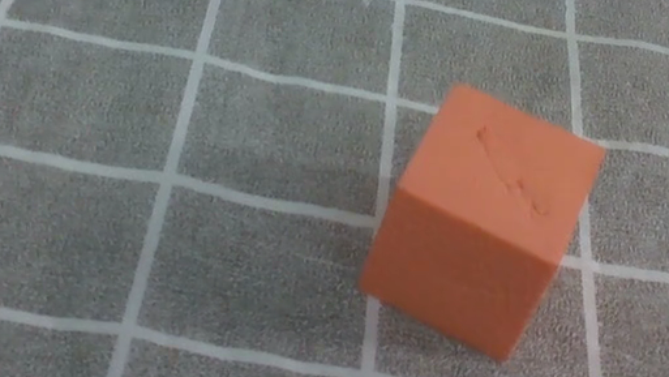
Question: hey which is further back, the point at (350, 240) or the orange cube at pixel (483, 219)
Answer: the point at (350, 240)

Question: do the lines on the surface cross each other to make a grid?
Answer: Yes, the lines cross to form a grid.

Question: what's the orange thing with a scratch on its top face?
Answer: a cube

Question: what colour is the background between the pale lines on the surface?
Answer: It's grey.

Question: Roughly how far is the orange cube at pixel (483, 219) from the point at (384, 333) in the actual scene (cm)? Roughly is fine.
Answer: 4cm

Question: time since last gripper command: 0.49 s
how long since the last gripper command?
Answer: 0.49 s

